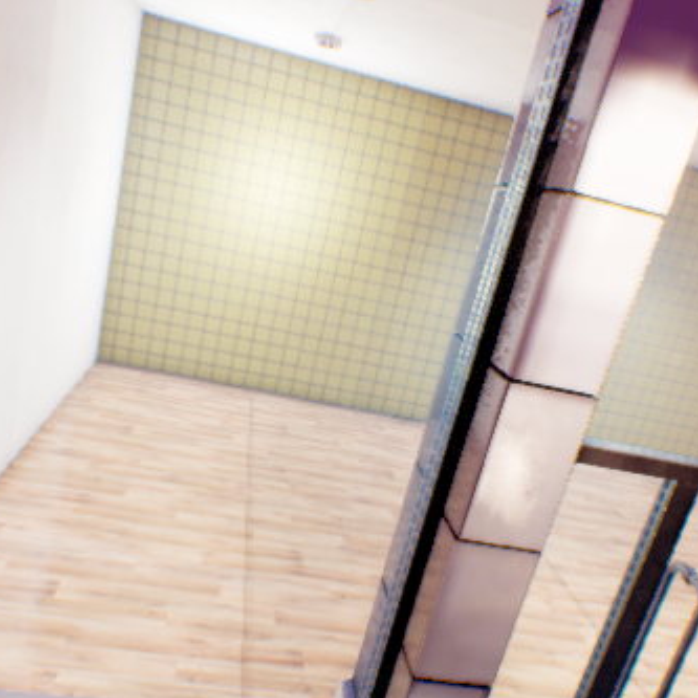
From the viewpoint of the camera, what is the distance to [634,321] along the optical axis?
33.4 ft

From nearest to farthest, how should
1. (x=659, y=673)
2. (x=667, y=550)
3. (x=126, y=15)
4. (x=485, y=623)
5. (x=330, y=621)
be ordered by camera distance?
1. (x=485, y=623)
2. (x=667, y=550)
3. (x=330, y=621)
4. (x=659, y=673)
5. (x=126, y=15)

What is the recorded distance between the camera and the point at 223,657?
419 centimetres

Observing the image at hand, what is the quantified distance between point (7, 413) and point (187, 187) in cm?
429

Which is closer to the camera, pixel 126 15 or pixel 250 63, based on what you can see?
pixel 126 15

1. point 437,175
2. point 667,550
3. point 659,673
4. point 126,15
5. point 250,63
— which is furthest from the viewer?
point 437,175

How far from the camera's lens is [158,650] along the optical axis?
4107 millimetres

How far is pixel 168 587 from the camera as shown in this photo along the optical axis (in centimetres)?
476

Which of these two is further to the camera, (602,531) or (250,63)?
(250,63)

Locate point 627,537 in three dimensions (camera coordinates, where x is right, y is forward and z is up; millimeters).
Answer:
(3258, 7727, -2232)

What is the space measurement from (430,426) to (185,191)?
707 centimetres

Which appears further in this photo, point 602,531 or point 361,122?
point 361,122

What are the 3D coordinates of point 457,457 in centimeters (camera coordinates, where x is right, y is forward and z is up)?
(38, 232, -39)

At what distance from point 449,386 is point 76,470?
4718mm

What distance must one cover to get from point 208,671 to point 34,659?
1022mm

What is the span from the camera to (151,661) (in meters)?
4.01

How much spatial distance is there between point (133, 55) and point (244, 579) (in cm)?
631

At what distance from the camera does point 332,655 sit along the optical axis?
446 cm

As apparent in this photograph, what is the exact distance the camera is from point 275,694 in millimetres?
3976

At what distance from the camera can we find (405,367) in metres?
9.90

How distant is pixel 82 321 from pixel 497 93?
5422 millimetres

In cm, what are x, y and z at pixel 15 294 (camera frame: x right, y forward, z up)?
(-262, 530, 41)

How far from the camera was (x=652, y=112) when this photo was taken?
6.33 feet
